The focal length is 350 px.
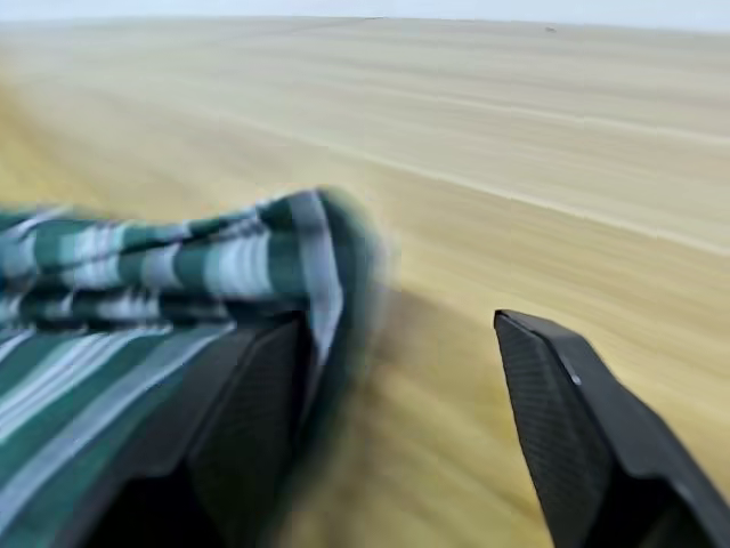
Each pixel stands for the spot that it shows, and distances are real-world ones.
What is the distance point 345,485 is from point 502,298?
0.083 metres

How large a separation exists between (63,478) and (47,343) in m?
0.055

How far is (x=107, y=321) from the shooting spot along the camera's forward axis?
132 mm

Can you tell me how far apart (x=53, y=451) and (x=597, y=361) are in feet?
0.502

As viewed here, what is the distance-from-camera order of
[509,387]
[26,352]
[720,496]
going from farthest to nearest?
[26,352]
[509,387]
[720,496]

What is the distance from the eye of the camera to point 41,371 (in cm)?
12.0

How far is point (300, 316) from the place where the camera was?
8.8 centimetres

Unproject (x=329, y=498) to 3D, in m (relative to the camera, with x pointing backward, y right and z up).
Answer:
(-0.092, -0.011, -0.054)

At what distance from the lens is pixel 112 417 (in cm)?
10.8

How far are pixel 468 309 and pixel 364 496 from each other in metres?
0.069

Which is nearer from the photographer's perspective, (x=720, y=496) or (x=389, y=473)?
(x=720, y=496)

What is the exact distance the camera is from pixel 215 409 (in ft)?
0.192

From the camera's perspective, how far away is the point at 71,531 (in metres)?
0.045

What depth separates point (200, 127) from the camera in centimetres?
26.9

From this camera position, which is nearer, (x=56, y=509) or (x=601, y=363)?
(x=601, y=363)

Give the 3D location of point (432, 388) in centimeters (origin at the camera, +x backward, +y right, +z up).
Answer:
(-10.6, 1.9, -2.9)

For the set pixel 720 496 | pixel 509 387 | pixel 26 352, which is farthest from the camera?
pixel 26 352

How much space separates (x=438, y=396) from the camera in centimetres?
10.4

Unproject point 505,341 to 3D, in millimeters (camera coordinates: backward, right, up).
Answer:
(-90, 35, -13)

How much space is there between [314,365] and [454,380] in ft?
0.144

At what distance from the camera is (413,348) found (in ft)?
0.380

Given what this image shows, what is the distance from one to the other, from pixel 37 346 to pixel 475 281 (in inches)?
6.68

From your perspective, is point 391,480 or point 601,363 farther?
point 391,480
